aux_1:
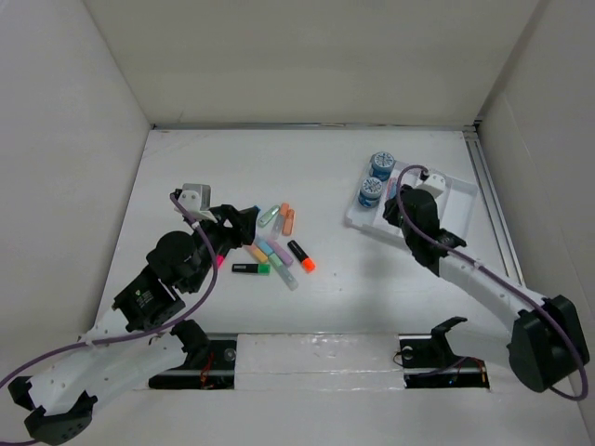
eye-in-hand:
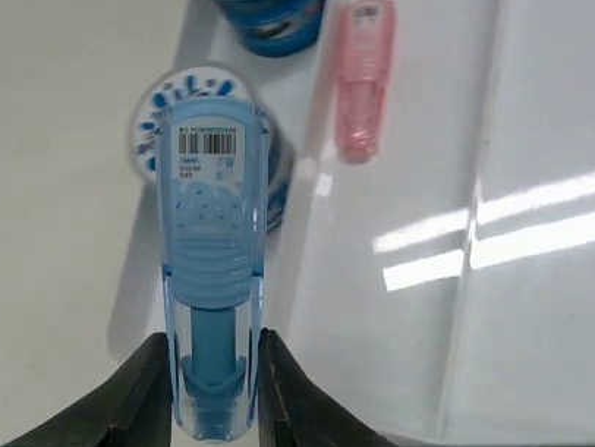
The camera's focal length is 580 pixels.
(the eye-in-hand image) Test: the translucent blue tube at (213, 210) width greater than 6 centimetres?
no
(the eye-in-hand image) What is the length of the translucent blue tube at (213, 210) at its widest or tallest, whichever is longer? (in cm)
roughly 8.1 centimetres
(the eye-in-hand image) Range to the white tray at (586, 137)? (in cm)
roughly 25.7 centimetres
